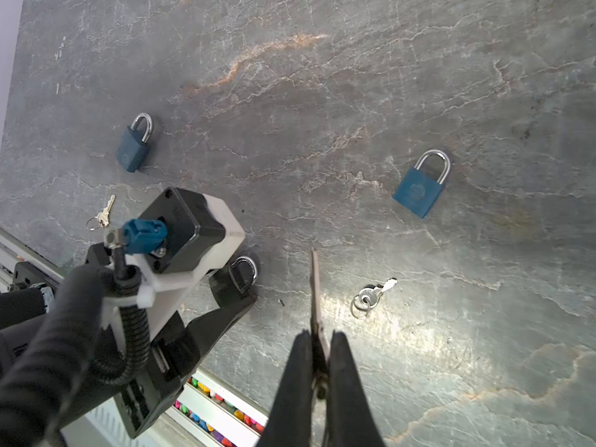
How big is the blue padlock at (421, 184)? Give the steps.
Real size ≈ 4.3 cm
Endpoints: (407, 208), (443, 152)
Size in pixels = √((443 - 407)² + (208 - 152)²) = 67 px
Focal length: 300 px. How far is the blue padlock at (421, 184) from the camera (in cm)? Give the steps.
Depth = focal length × real size / size in pixels = 300 × 4.3 / 67 = 19.3 cm
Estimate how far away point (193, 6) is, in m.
0.320
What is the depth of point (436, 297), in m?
0.199
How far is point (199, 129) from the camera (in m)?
0.306
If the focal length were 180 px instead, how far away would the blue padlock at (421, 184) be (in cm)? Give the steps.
Depth = focal length × real size / size in pixels = 180 × 4.3 / 67 = 11.6 cm
